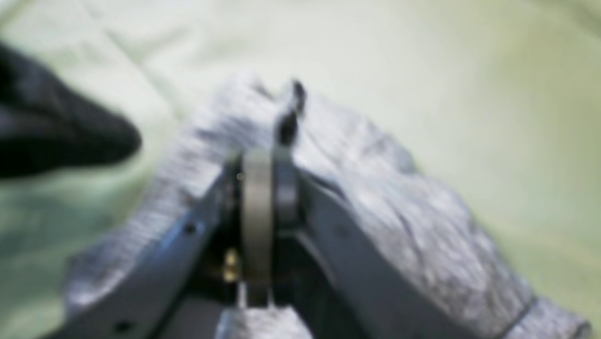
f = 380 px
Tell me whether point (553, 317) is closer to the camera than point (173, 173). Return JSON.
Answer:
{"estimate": true}
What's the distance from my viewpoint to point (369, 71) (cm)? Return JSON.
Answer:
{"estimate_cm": 26.0}
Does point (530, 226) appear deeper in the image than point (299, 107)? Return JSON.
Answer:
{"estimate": false}
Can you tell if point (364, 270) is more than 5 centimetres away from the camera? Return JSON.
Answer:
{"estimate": true}
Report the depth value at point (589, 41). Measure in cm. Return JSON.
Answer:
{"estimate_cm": 23.6}
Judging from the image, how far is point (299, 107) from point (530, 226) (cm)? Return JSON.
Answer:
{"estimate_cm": 14.5}
